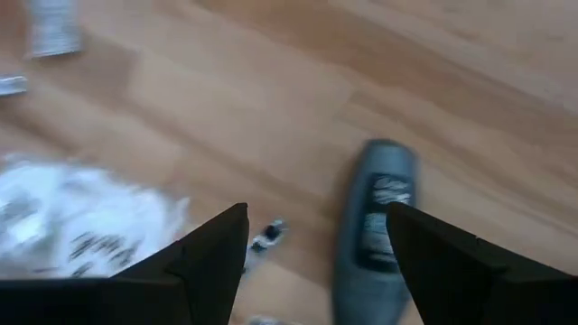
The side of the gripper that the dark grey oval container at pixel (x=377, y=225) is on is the right.
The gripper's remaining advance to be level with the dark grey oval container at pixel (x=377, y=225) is 5.3 cm.
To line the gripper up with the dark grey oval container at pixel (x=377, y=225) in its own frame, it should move 3.8 cm to the right and 4.0 cm down.
